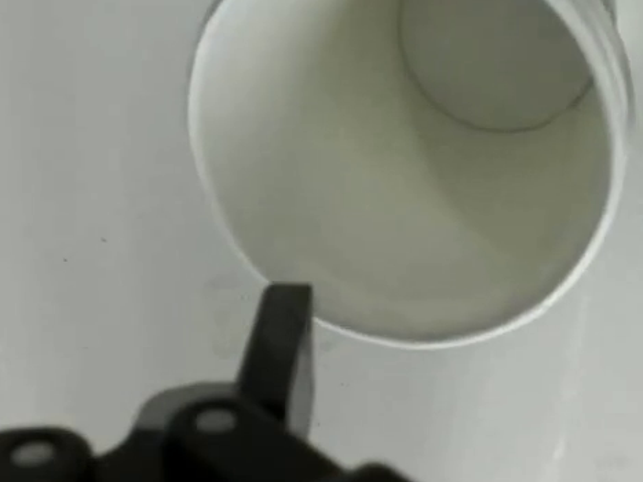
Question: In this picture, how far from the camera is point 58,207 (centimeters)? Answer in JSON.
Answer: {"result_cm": 40.9}

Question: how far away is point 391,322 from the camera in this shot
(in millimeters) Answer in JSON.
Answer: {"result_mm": 216}

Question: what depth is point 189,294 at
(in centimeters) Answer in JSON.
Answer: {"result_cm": 40.2}

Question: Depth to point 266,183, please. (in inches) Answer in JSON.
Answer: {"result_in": 9.1}

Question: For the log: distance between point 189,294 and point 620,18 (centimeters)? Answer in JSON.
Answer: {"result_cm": 19.5}

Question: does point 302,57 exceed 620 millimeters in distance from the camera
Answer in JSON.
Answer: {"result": false}

